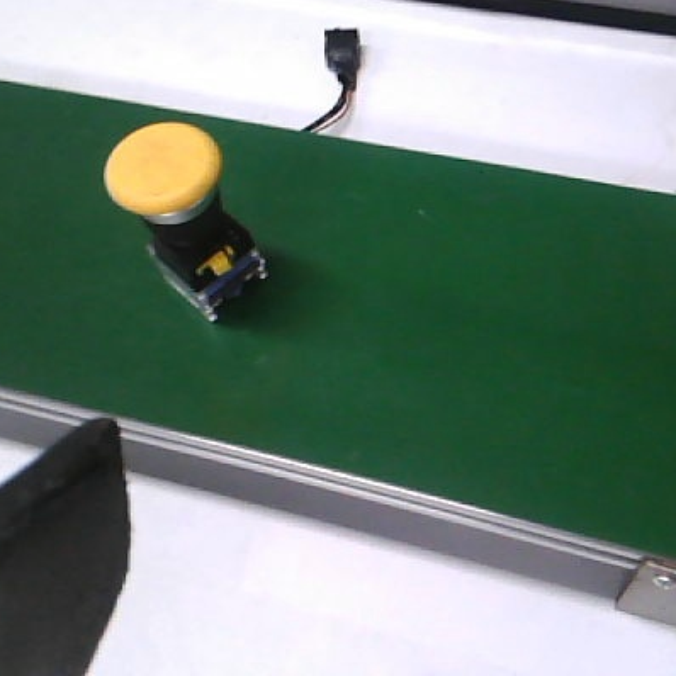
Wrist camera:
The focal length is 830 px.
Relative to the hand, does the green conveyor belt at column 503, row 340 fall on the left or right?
Right, as far as I can tell.

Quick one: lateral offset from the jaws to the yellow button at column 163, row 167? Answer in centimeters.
I'd say 7.8 centimeters to the left.

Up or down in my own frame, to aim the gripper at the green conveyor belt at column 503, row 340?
You'd move down.

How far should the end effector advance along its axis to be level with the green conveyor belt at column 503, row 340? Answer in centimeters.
18.4 centimeters forward.

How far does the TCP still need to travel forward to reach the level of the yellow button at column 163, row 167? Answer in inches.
6.0 inches in the pointing direction.

